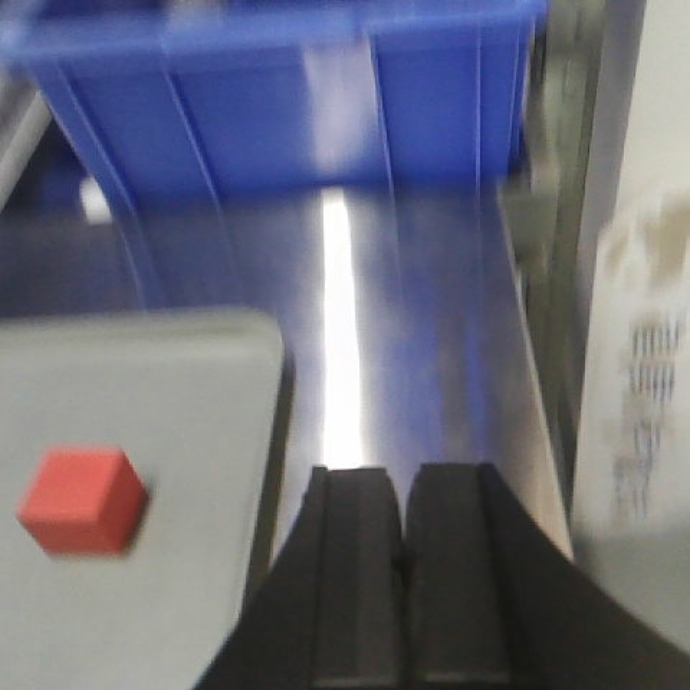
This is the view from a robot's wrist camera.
**Question:** Which has the larger distance to the camera, the red block or the blue tub at (219, 101)?
**Answer:** That would be the blue tub.

**Question:** Is the red block's width under 5 in? (yes/no)
**Answer:** Yes.

